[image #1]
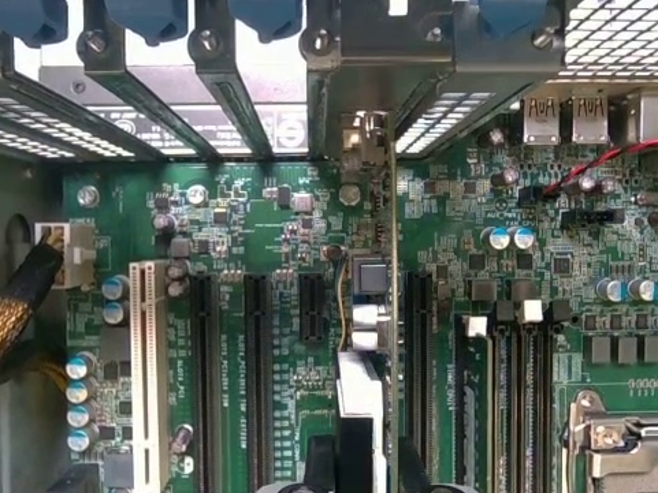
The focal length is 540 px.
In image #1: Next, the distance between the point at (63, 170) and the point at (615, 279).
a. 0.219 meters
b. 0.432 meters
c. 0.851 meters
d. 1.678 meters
a
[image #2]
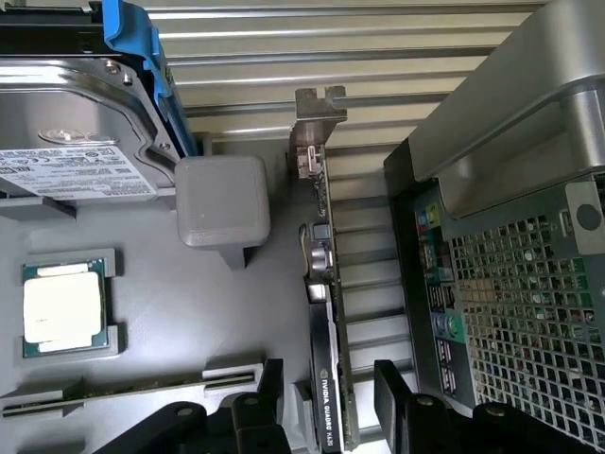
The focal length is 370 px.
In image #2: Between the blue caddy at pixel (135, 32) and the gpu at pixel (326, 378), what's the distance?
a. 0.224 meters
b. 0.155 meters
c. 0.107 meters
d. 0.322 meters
b
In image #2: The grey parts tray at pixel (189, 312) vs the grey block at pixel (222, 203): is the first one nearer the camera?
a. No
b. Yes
a
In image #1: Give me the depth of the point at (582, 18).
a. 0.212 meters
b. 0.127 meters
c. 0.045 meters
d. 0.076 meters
b
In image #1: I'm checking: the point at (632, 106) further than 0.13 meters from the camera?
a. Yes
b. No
a
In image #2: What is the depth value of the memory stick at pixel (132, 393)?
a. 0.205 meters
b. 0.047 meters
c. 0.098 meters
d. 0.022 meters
a
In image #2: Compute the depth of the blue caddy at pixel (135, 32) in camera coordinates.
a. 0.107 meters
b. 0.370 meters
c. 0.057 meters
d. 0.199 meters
a
